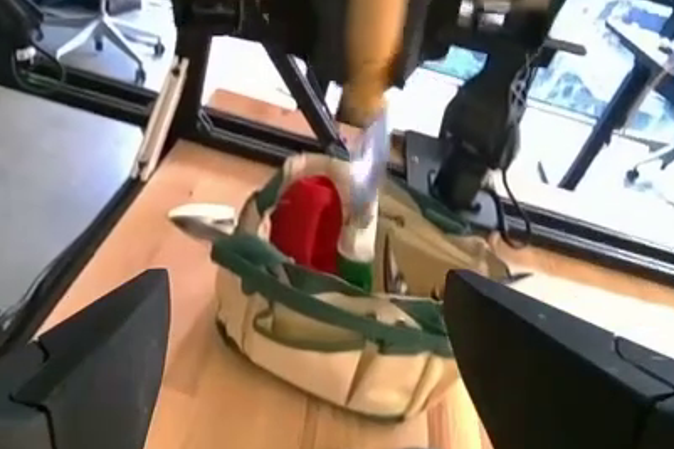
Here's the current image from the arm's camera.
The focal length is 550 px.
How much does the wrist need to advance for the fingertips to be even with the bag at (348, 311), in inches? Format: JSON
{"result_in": 7.7}
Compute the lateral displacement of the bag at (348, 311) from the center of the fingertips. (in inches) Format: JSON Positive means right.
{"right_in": 1.6}
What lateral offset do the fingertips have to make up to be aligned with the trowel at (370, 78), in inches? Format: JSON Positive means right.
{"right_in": 1.1}
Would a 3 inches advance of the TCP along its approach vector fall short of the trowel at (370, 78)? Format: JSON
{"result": true}
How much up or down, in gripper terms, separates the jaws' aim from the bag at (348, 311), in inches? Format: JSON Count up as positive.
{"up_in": -5.1}
